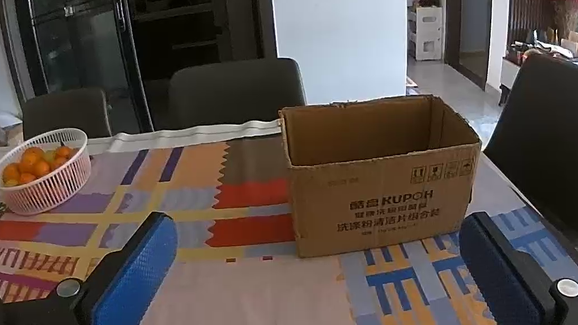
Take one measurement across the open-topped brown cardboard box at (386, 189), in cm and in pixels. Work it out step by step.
Real span ≈ 20.6 cm
Edges: (376, 99), (393, 245)
Span in pixels = √((393 − 376)² + (245 − 99)²) = 147 px
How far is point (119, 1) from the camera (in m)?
1.435
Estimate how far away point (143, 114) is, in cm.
168.3
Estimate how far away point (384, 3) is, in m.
1.479
